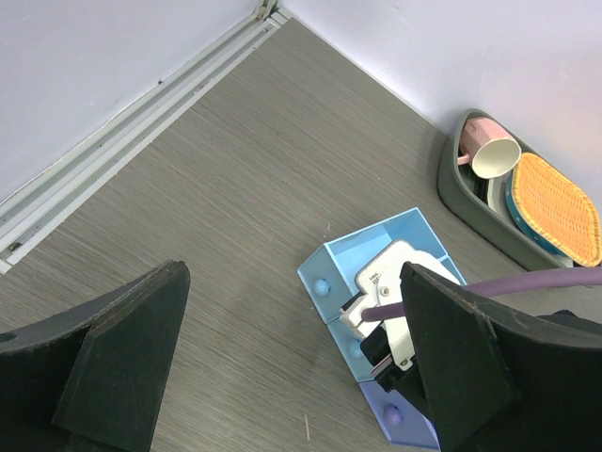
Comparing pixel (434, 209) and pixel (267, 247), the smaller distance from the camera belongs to pixel (267, 247).
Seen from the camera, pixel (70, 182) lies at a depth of 404 mm.
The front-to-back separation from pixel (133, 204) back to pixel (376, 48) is 314 mm.
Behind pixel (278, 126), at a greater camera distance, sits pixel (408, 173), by 85 mm.
